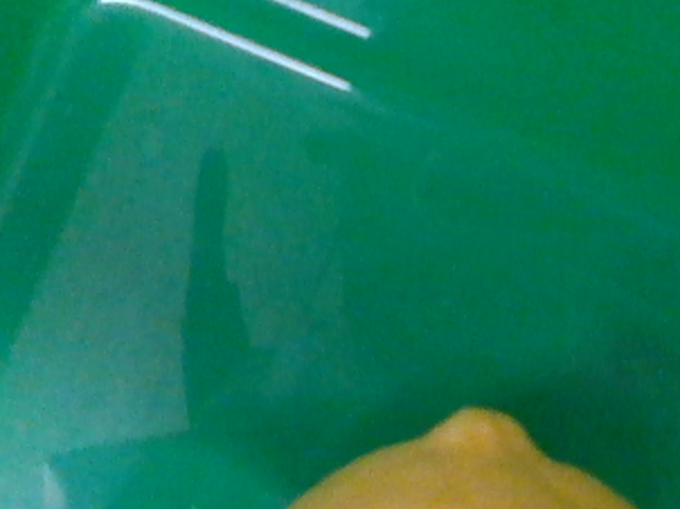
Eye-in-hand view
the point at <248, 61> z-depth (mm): 171
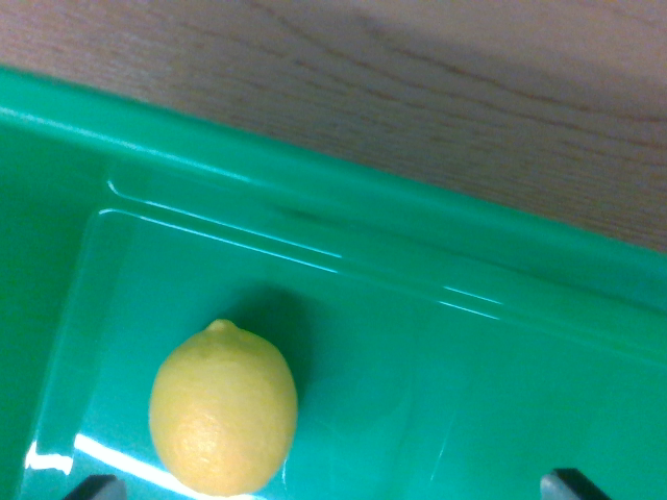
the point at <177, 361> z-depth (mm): 228
